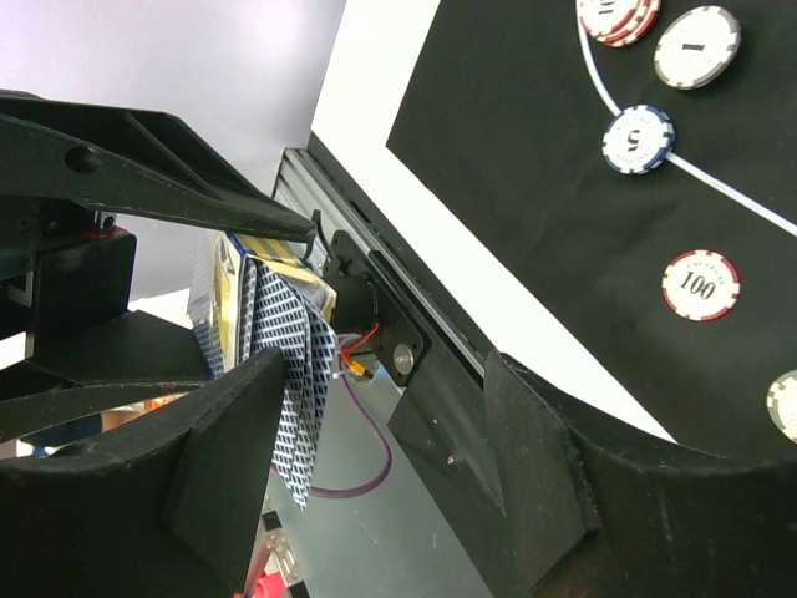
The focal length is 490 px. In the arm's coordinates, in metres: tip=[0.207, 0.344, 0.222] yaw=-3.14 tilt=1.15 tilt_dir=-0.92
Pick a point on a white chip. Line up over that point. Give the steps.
White chip: at (701, 287)
Spot straight below the gripper: (386, 359)
Offset right in the image ~ 0.003 m
Offset up in the image ~ 0.019 m
Image right, in the arm's axes = (cos(yaw), sin(yaw)) = (cos(-3.14), sin(-3.14)) = (-1.000, -0.002)
Image up, in the arm's axes = (-sin(yaw), cos(yaw)) = (0.002, -1.000)
Move = offset right * image right + offset up * image up = 0.003 * (-1.000, -0.002) + 0.019 * (0.002, -1.000) = (-0.003, -0.019) m
Target = tip + move = (0.207, 0.344) + (-0.003, -0.019) = (0.204, 0.325) m
Length of the move = sqrt((-0.003)**2 + (-0.019)**2) = 0.019 m
Lined up before moving (within 0.02 m)? 0.019 < 0.02, so yes
